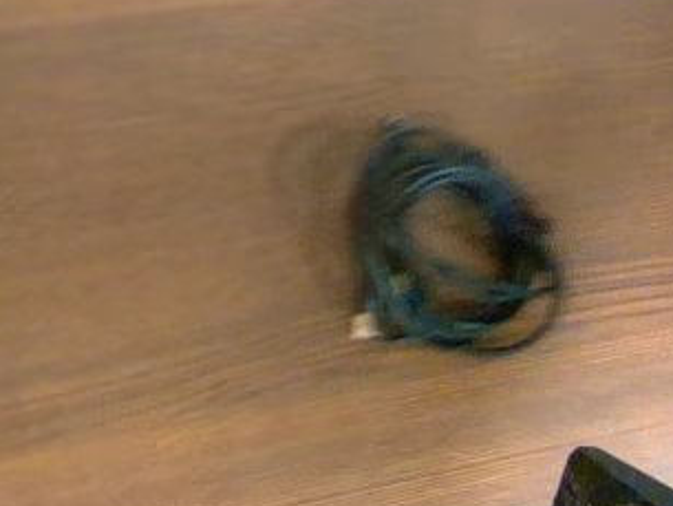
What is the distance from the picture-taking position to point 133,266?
1.400ft

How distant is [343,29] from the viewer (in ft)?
1.718

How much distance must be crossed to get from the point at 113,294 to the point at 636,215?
360 mm

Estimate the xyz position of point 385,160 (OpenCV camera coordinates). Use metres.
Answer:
(0.031, -0.063, 0.493)

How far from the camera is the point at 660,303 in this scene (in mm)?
511

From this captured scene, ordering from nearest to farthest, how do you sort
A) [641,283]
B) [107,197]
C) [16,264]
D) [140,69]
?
1. [16,264]
2. [107,197]
3. [140,69]
4. [641,283]

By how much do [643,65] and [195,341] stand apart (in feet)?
1.322

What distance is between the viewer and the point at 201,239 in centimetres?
44.4

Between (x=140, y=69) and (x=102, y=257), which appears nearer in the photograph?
(x=102, y=257)

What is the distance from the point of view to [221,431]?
409 mm

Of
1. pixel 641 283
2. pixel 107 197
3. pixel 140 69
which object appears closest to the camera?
pixel 107 197

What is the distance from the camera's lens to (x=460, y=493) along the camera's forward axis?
43.4 centimetres

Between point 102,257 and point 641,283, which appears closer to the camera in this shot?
point 102,257

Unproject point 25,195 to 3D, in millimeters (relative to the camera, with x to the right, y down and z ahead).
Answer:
(-194, -36, 423)

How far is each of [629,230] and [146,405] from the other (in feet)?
1.134

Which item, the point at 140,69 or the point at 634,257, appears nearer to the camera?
the point at 140,69

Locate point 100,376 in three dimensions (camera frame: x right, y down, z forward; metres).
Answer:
(-0.136, 0.071, 0.401)

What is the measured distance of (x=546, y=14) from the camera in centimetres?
57.4

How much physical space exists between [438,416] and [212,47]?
28.6 centimetres

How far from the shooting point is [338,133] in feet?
1.619

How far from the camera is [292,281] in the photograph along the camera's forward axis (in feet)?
1.475

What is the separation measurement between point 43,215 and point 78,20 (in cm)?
14.7

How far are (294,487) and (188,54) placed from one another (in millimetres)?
291
